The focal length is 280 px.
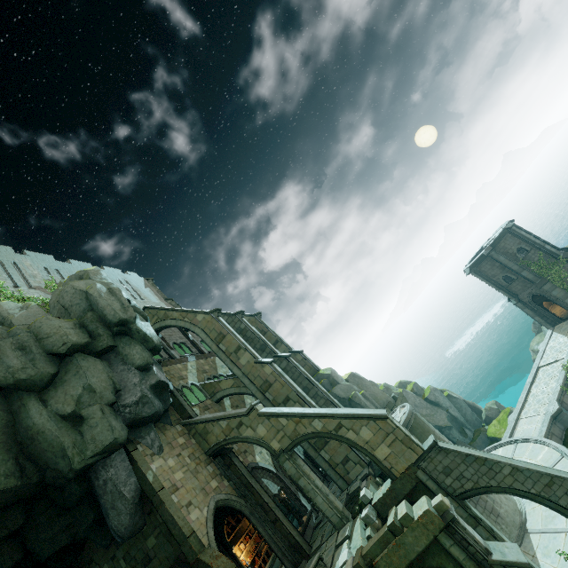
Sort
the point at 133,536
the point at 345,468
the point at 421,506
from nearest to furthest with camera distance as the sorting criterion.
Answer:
the point at 421,506 < the point at 133,536 < the point at 345,468

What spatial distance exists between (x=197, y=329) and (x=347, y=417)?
1405 centimetres

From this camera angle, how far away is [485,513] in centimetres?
1661

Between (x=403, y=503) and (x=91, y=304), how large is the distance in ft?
64.7

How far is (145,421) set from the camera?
1577 cm

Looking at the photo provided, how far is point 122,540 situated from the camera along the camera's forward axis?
13359 millimetres

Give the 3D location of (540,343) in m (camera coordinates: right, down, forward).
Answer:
(27.31, 6.30, 30.30)

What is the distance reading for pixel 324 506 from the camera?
14.9 meters

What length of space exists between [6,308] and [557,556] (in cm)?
3212

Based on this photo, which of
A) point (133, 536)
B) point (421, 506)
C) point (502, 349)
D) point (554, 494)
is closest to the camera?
point (421, 506)

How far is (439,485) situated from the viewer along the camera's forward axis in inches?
529

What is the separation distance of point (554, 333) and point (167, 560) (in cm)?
3675

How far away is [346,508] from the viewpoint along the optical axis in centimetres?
1633

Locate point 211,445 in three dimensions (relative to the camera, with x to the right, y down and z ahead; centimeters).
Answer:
(-446, 993, 1752)

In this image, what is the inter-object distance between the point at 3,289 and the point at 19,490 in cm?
1319

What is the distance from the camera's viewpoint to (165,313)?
2512 cm

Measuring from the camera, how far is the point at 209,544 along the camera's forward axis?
1324 cm

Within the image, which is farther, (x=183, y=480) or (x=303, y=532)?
(x=303, y=532)

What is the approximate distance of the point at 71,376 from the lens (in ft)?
49.3

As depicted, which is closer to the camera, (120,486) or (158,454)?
(120,486)

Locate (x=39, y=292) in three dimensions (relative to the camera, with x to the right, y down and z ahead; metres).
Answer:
(-18.83, 0.65, 21.88)

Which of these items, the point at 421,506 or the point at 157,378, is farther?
the point at 157,378

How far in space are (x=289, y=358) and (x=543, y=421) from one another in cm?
1935
